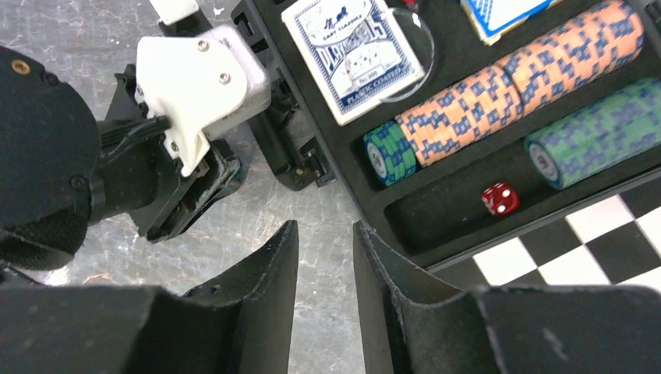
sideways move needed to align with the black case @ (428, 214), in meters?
right by 0.076 meters
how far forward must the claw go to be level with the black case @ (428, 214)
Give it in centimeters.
6.2 centimeters
